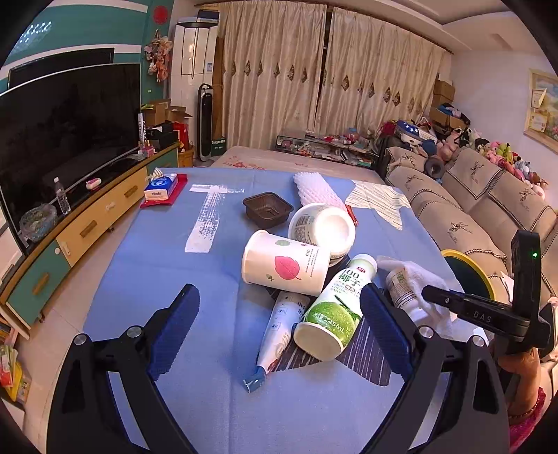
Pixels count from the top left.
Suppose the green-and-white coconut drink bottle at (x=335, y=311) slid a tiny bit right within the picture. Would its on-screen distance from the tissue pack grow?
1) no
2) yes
2

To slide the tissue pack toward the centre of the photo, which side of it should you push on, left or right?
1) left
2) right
1

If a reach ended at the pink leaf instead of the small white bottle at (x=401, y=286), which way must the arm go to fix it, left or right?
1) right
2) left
1

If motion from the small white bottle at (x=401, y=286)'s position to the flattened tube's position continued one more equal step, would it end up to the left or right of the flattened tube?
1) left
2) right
1

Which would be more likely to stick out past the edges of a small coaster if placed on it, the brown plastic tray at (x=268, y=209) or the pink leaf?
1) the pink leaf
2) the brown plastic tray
2

